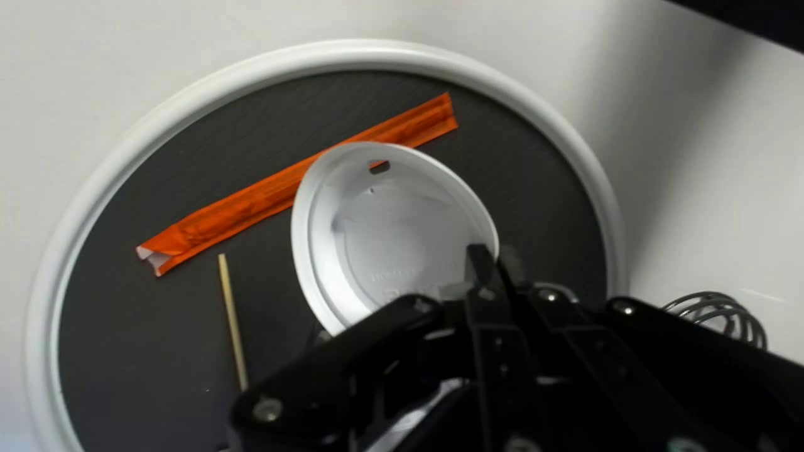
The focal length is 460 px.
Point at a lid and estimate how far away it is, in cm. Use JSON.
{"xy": [396, 219], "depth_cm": 18.0}
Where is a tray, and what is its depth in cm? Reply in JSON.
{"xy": [364, 55], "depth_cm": 30.2}
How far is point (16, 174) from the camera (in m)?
0.276
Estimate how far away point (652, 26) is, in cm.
35.3
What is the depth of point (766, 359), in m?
0.101
